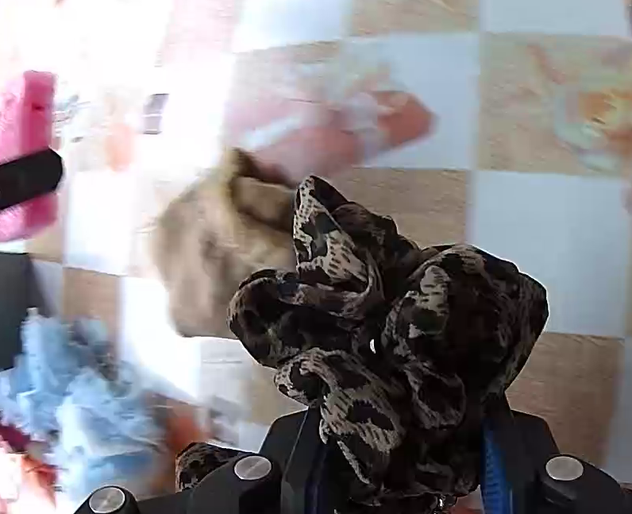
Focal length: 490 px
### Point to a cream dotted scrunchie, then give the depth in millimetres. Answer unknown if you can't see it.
unknown

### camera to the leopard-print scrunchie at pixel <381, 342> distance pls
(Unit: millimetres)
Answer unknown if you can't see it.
97 mm

